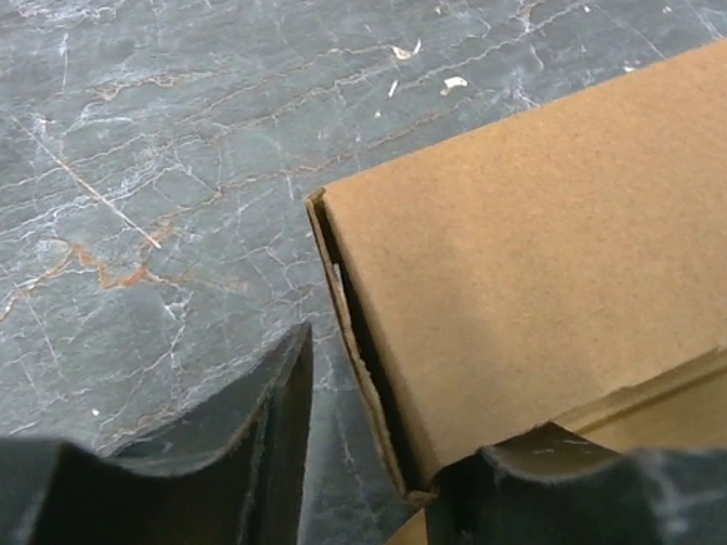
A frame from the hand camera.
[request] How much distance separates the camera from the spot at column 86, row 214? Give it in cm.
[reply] 20.8 centimeters
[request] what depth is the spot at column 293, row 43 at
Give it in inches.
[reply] 9.1 inches
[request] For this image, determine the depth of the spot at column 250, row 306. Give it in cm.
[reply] 18.8 centimeters
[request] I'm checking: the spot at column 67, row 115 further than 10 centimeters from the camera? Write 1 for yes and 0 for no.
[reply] 1
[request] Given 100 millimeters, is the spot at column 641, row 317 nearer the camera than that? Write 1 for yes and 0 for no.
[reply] 1
